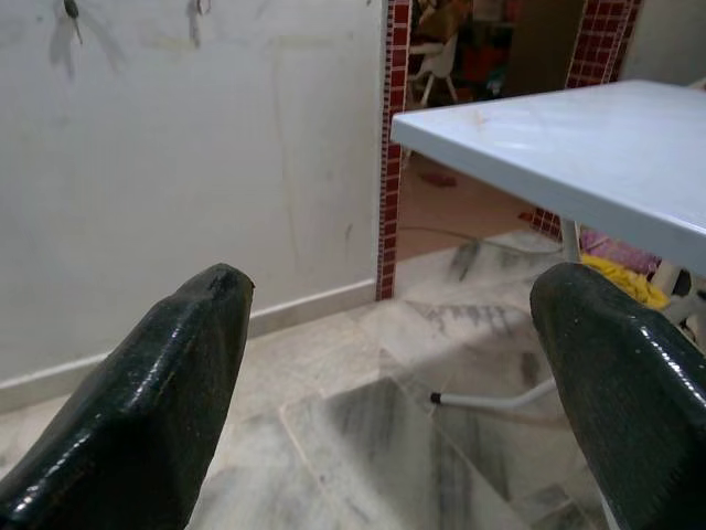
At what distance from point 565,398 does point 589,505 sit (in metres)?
1.05

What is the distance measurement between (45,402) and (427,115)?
1.19 m

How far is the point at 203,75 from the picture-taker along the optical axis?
102.9 centimetres

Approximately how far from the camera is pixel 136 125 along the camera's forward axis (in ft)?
3.29

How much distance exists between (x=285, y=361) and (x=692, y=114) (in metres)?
1.13

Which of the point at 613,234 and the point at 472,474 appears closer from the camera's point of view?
the point at 613,234

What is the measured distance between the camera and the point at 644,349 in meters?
0.07

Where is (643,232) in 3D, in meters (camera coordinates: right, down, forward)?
(0.308, -0.034, 0.471)

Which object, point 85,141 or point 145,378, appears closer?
point 145,378

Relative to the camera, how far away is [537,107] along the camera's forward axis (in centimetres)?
88.6

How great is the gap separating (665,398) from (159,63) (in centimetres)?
113.1

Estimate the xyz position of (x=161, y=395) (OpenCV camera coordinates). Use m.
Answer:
(-0.027, 0.018, 0.062)

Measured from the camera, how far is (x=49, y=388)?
114.9 centimetres

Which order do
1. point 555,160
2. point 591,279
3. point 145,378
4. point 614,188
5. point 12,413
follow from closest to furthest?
1. point 145,378
2. point 591,279
3. point 614,188
4. point 555,160
5. point 12,413

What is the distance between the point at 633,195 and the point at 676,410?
1.669 feet

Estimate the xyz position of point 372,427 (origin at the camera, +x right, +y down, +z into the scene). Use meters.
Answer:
(0.044, 0.410, 1.109)

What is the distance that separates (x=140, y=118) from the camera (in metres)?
1.00

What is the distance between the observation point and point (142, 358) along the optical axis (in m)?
0.06

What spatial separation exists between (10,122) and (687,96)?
1422 mm

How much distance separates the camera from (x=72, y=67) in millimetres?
910

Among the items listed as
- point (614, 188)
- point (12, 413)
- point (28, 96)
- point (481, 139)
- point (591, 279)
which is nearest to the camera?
point (591, 279)

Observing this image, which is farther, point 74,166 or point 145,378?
point 74,166

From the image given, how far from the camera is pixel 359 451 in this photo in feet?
3.45
